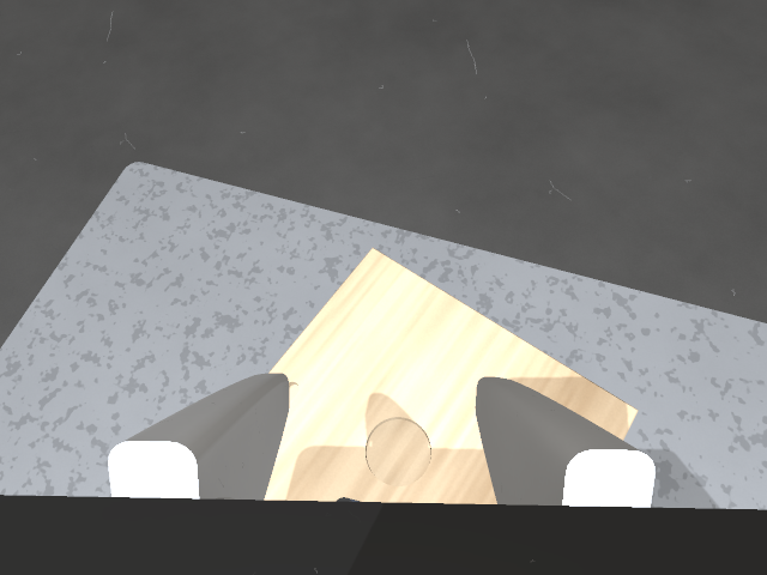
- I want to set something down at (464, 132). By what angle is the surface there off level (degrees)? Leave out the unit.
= 0
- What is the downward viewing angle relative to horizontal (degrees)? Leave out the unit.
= 65
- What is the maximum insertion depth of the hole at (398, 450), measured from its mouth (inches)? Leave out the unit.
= 0.2
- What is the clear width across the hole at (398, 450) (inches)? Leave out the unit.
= 1.0
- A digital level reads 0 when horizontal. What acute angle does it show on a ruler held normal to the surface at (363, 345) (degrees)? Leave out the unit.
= 90
